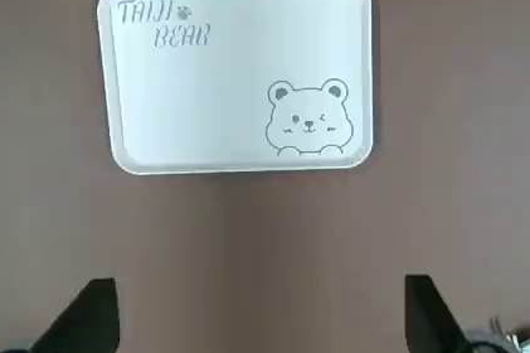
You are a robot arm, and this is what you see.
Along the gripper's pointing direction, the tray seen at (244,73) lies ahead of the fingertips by 42 centimetres.
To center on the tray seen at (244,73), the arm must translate left.
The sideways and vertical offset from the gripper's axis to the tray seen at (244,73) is 5 centimetres to the left and 5 centimetres up.
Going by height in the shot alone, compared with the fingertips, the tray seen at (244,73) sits higher.
